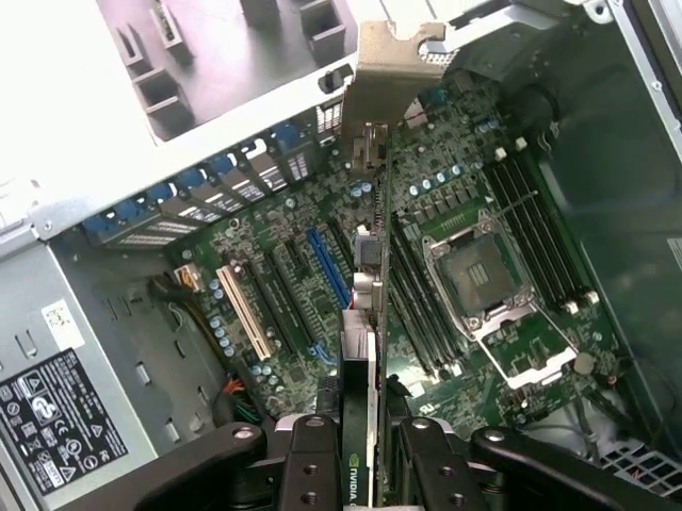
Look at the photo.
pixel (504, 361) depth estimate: 37.3cm
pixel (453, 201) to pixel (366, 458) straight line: 27.8cm
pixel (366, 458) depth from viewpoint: 12.6cm
